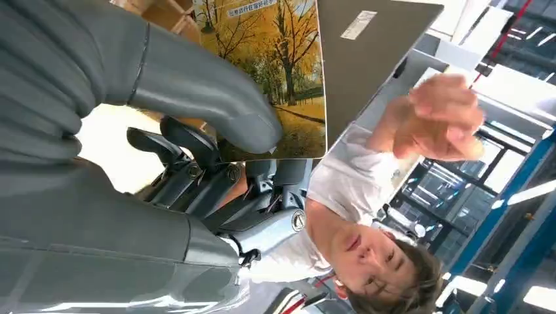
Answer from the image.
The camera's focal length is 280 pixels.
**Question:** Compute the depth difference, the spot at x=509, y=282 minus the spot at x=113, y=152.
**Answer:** Something like 8.8 feet.

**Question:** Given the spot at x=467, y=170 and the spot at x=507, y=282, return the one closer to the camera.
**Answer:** The closer one is the spot at x=507, y=282.

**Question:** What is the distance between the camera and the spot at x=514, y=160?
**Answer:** That's 15.7 feet.

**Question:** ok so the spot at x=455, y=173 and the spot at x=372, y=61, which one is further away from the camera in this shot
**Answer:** The spot at x=455, y=173 is farther.

